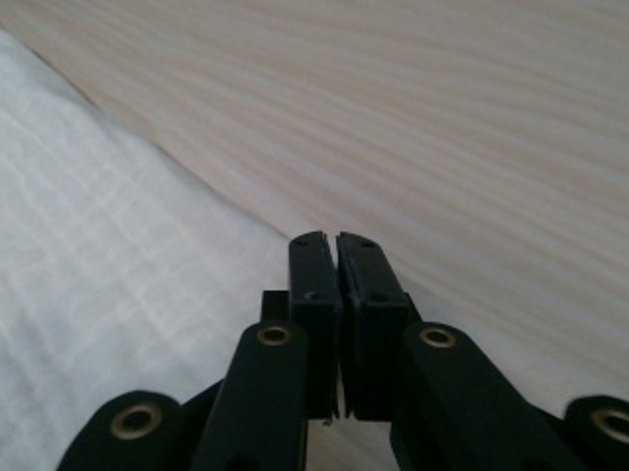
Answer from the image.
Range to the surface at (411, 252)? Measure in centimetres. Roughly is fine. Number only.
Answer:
13
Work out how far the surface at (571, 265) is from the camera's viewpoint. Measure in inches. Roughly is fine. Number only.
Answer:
5
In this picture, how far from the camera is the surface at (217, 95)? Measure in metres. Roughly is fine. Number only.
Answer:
0.16
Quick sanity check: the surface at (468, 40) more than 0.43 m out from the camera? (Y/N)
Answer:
N
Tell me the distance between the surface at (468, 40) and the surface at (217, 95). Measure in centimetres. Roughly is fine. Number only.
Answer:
11
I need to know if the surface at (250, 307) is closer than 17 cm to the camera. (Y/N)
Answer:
Y
